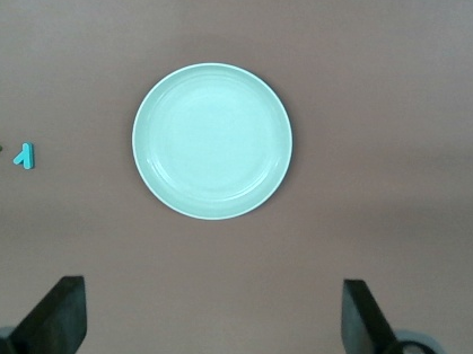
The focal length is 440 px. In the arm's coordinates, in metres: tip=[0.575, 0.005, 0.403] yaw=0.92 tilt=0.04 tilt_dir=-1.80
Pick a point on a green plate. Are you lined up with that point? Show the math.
Green plate: at (211, 141)
Going straight down, the gripper lands at: (247, 135)
Gap right in the image ≈ -0.046 m
Gap up in the image ≈ -0.007 m
Image right, in the arm's axes = (cos(yaw), sin(yaw)) = (cos(0.92), sin(0.92)) = (0.606, 0.796)
Image up, in the arm's axes = (-sin(yaw), cos(yaw)) = (-0.796, 0.606)
Move = gap right × image right + gap up × image up = -0.046 × (0.606, 0.796) + (-0.007) × (-0.796, 0.606) = (-0.022, -0.041) m
Goal = tip + move = (0.575, 0.005) + (-0.022, -0.041) = (0.553, -0.036) m
Length of the move = √((-0.022)² + (-0.041)²) = 0.047 m
Lined up (within 0.02 m)? 0.047 ≥ 0.02, so no
